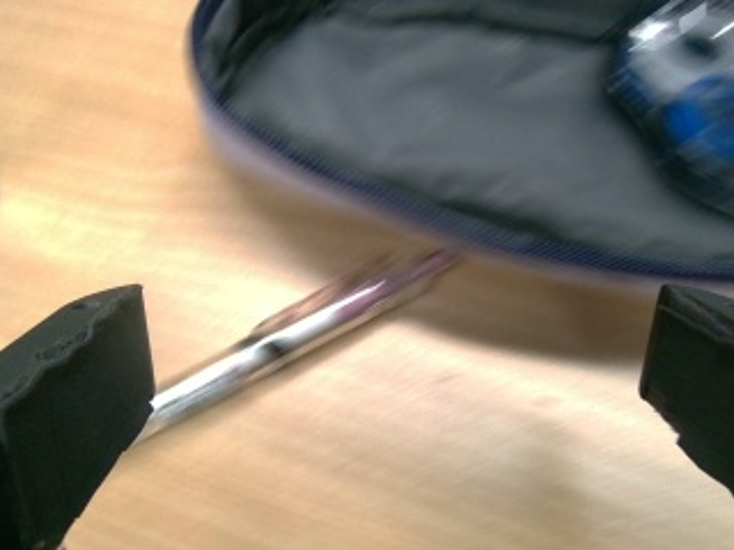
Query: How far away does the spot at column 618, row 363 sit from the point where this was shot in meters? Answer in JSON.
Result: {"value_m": 0.134}
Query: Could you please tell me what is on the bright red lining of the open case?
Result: The lining is dark grey, not red; a blue and clear item is on it.
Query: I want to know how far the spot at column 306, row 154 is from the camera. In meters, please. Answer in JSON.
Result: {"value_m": 0.151}
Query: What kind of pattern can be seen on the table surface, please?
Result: A light wood grain.
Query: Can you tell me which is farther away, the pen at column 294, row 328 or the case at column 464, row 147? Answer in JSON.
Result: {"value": "case"}
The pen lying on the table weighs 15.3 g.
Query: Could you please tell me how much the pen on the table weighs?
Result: The pen weighs 15.3 g.
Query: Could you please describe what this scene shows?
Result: A shiny, silvery pen-like object lies on a light wooden surface beside an open zippered case with a dark grey lining. A blue and clear item sits inside the case, and dark gripper fingers show at the left and right edges. The picture is rather blurry.
